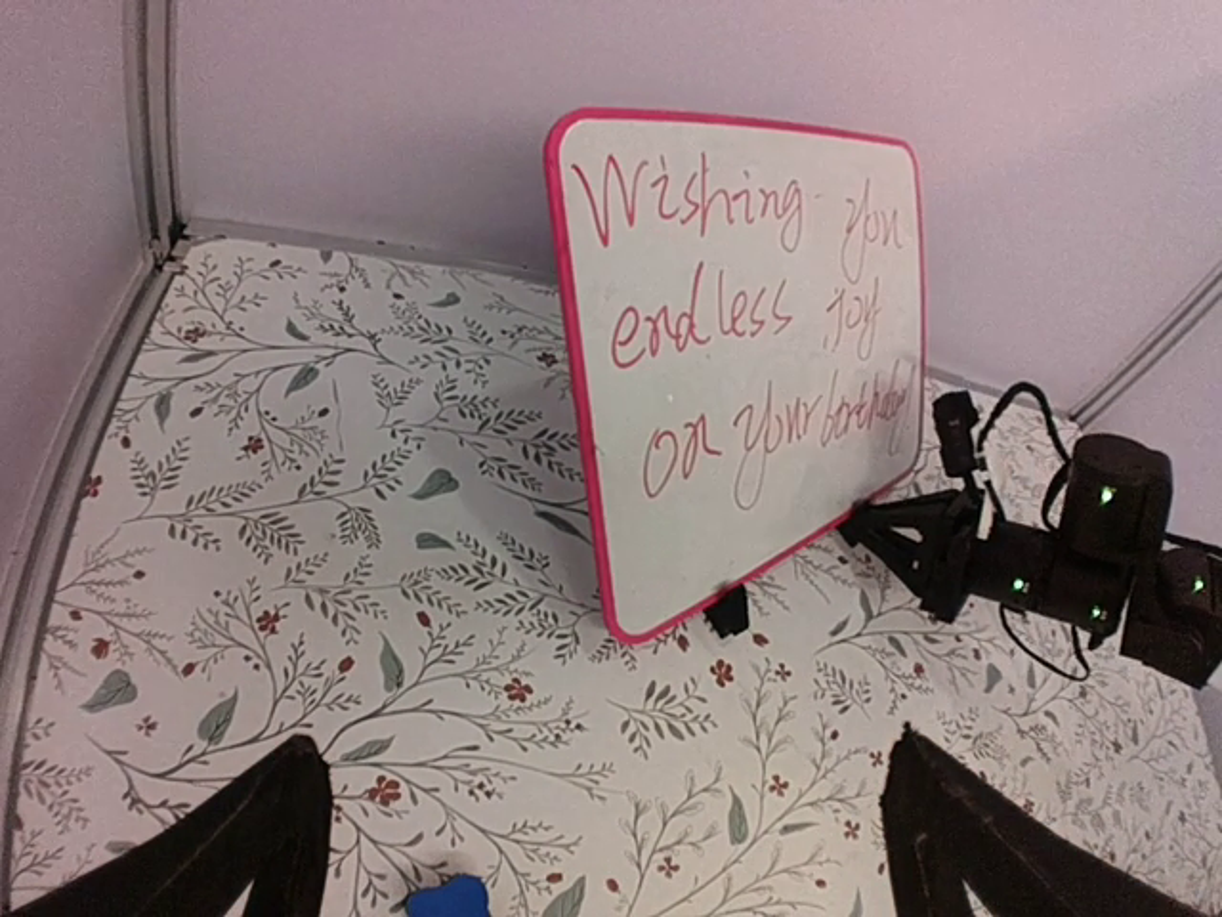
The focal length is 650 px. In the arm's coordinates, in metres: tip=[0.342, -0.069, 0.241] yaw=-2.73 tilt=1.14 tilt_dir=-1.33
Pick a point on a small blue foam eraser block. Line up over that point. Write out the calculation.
Small blue foam eraser block: at (464, 887)
Spot straight below the gripper: (434, 838)
Offset right in the image ≈ 0.014 m
Offset up in the image ≈ -0.023 m
Image right, in the arm's axes = (cos(yaw), sin(yaw)) = (cos(-2.73), sin(-2.73)) = (-0.916, -0.400)
Image up, in the arm's axes = (-sin(yaw), cos(yaw)) = (0.400, -0.916)
Move = offset right × image right + offset up × image up = 0.014 × (-0.916, -0.400) + (-0.023) × (0.400, -0.916) = (-0.022, 0.015) m
Target = tip + move = (0.342, -0.069) + (-0.022, 0.015) = (0.320, -0.054) m
Length of the move = √((-0.022)² + 0.015²) = 0.027 m
Lined up to begin with (within 0.02 m)? 0.027 ≥ 0.02, so no
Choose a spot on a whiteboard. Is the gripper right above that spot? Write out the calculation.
Whiteboard: at (739, 256)
Spot straight below the gripper: (434, 838)
Offset right in the image ≈ 0.103 m
Offset up in the image ≈ 0.275 m
Image right, in the arm's axes = (cos(yaw), sin(yaw)) = (cos(-2.73), sin(-2.73)) = (-0.916, -0.400)
Image up, in the arm's axes = (-sin(yaw), cos(yaw)) = (0.400, -0.916)
Move = offset right × image right + offset up × image up = 0.103 × (-0.916, -0.400) + 0.275 × (0.400, -0.916) = (0.016, -0.293) m
Target = tip + move = (0.342, -0.069) + (0.016, -0.293) = (0.358, -0.362) m
Length of the move = √(0.016² + (-0.293)²) = 0.293 m
Lined up (within 0.02 m)? 0.293 ≥ 0.02, so no
